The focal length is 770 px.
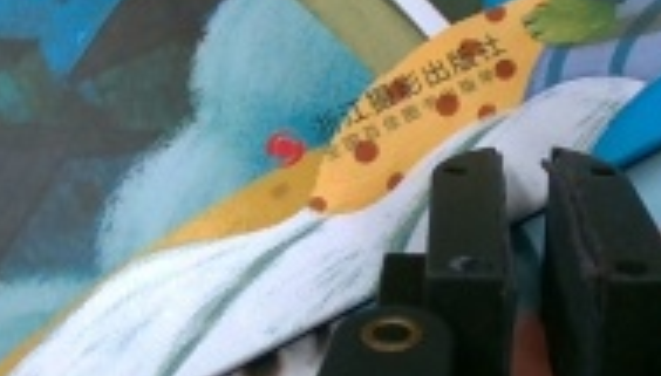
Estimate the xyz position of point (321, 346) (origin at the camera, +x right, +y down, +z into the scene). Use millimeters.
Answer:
(-1, 19, 93)

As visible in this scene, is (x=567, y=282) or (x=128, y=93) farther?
(x=128, y=93)

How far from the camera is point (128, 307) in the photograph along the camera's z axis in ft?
0.31

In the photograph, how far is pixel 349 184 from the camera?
0.320ft

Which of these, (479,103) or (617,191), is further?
(479,103)

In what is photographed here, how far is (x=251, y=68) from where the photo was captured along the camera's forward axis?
0.341 ft

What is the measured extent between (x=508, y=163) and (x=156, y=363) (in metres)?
0.05

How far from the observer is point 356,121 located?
10.0 centimetres

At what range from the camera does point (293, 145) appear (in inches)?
3.95

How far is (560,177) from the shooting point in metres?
0.09

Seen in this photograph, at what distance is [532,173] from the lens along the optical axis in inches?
3.75

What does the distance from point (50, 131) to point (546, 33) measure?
0.07 metres

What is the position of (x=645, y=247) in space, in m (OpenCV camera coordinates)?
(0.029, 0.006, 0.068)

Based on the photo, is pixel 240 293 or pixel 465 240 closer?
pixel 465 240

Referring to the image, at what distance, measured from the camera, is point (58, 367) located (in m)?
0.09

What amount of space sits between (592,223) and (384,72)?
0.127 feet

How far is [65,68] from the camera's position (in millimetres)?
107

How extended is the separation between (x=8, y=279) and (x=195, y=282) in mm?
22

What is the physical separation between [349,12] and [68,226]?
0.04 metres

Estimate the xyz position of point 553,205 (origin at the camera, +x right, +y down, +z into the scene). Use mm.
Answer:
(26, 2, 85)
